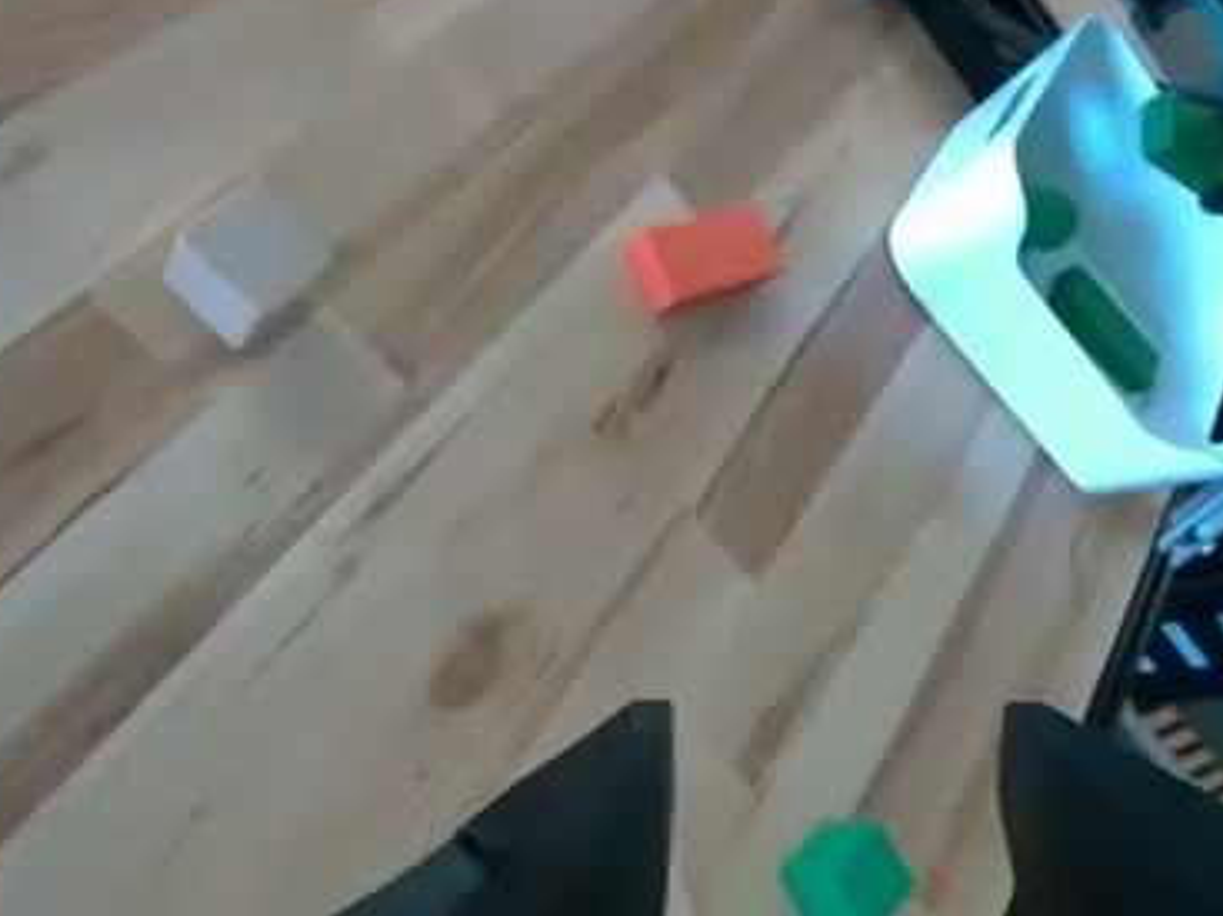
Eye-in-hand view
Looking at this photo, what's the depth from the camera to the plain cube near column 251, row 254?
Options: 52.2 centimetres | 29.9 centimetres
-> 29.9 centimetres
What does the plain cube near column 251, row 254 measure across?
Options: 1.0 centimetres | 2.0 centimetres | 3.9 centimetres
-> 3.9 centimetres
